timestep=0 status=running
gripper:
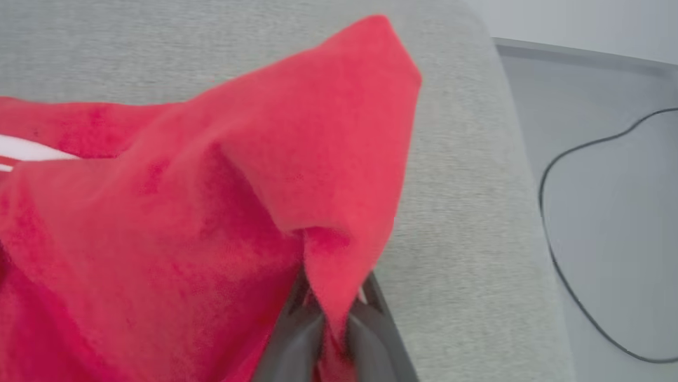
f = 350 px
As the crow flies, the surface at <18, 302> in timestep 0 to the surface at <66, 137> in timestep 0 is 0.079 metres.
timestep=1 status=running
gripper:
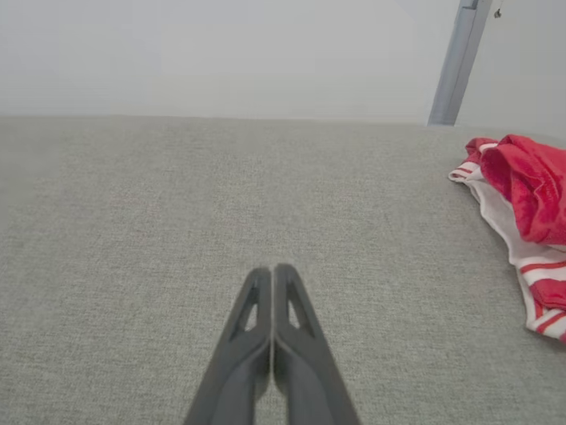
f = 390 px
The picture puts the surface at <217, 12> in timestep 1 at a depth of 0.543 metres.
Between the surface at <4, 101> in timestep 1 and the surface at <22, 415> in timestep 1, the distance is 0.585 metres.
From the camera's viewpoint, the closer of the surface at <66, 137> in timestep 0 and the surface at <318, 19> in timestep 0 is the surface at <66, 137> in timestep 0.
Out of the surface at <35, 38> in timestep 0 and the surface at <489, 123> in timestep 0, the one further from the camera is the surface at <489, 123> in timestep 0.
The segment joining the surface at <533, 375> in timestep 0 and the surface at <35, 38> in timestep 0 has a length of 0.367 metres.
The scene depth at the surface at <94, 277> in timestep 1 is 0.220 metres.
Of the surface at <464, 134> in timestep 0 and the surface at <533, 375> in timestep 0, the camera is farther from the surface at <464, 134> in timestep 0.
